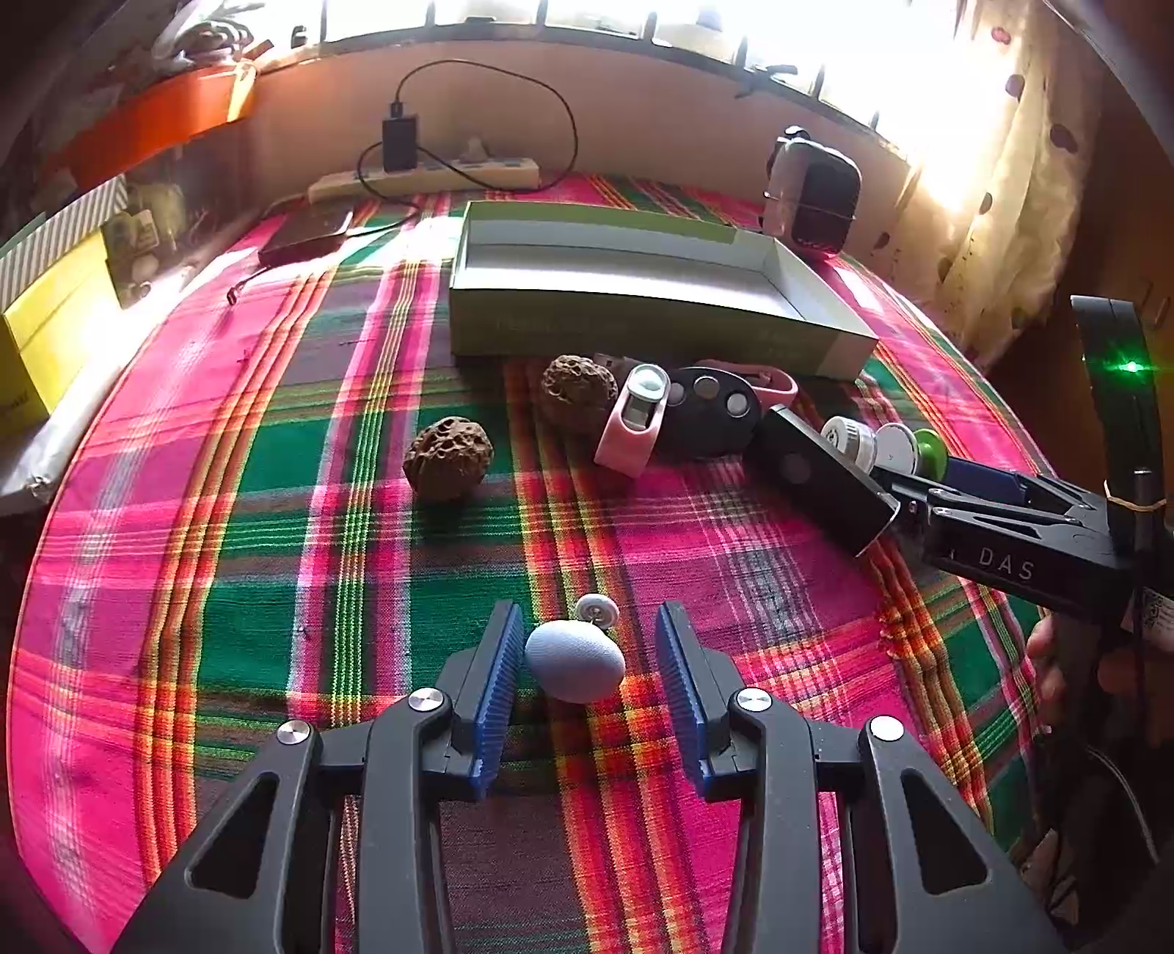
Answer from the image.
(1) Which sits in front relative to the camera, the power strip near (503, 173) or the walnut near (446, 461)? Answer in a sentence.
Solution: Comparing the power strip near (503, 173) and the walnut near (446, 461), the smaller distance from the camera belongs to the walnut.
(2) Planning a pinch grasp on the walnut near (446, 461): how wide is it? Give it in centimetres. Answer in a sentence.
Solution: The width across the walnut near (446, 461) works out to 2.9 centimetres.
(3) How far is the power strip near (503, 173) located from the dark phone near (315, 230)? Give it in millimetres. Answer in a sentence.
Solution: The estimated distance from the dark phone near (315, 230) to the power strip near (503, 173) is 217 millimetres.
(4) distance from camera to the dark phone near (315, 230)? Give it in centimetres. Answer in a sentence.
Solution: In this image, the depth of the dark phone near (315, 230) is roughly 26.9 centimetres.
